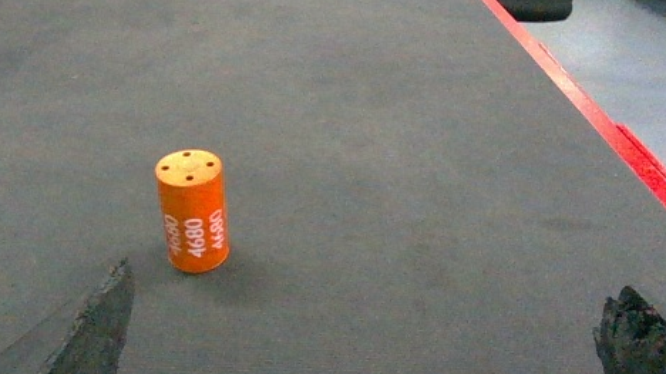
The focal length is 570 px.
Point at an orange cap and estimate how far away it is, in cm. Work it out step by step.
Position in the image: (192, 211)
Edge pixels: (186, 149), (200, 273)
Size in the image = sqrt((200 - 186)^2 + (273 - 149)^2) = 125 px
True size: about 9.1 cm
Distance = focal length * true size / size in the image = 570 * 9.1 / 125 = 41.5 cm
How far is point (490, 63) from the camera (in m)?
0.81
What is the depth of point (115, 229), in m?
0.46
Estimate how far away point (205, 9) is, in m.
0.99
